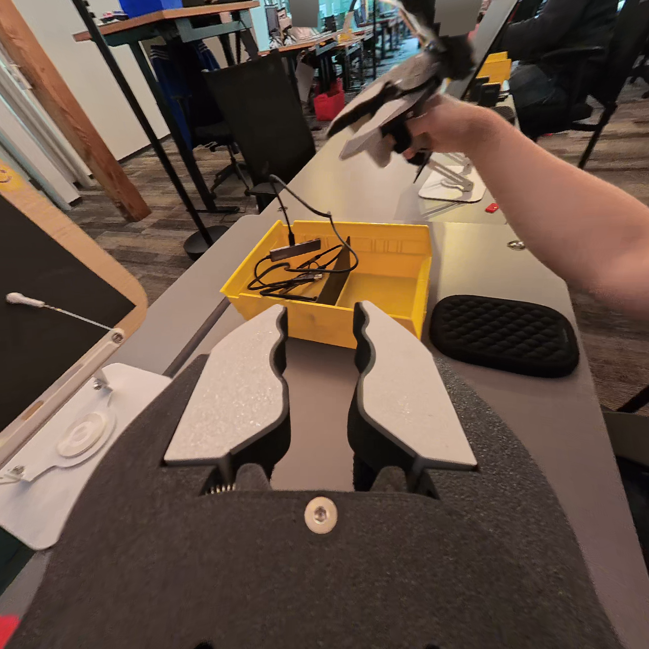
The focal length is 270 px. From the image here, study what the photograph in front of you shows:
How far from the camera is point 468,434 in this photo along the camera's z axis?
2.70 inches

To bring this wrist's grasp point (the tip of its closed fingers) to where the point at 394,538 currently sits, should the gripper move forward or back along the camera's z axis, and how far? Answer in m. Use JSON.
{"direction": "back", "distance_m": 0.097}

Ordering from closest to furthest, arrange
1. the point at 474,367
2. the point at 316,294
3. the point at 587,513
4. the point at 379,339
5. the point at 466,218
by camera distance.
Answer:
1. the point at 379,339
2. the point at 587,513
3. the point at 474,367
4. the point at 316,294
5. the point at 466,218

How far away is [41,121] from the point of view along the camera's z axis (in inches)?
125.91

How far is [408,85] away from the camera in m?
0.322

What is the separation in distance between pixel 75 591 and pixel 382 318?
0.345 feet

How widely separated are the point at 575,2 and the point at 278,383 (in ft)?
7.386

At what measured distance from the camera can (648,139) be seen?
7.250 feet

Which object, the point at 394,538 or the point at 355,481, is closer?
the point at 394,538

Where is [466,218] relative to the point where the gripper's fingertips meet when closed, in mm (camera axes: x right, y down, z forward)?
(359, -259, 544)

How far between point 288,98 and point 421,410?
5.507 ft

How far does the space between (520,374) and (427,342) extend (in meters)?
0.124

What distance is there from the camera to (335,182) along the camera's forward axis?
3.083 ft

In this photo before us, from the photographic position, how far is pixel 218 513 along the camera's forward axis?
4.9 cm

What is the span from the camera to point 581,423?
0.316 meters

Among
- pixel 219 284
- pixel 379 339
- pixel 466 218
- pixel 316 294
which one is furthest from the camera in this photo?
pixel 466 218

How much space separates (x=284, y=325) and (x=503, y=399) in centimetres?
35.1

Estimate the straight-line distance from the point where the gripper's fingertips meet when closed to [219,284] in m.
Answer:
0.511

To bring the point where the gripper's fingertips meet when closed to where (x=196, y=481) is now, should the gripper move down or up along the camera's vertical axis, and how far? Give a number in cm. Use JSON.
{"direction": "down", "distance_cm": 4.2}

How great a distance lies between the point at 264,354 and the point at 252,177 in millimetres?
1395

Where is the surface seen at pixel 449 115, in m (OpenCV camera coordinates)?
(0.154, -0.257, 0.334)

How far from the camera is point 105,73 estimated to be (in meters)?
3.802

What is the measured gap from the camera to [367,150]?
0.353 metres

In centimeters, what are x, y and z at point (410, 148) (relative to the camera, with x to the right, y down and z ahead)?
(12.4, -25.2, 39.1)

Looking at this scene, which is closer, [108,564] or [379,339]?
[108,564]

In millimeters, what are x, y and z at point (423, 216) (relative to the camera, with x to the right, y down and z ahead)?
(263, -287, 721)

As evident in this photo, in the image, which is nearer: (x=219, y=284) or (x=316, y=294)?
(x=316, y=294)
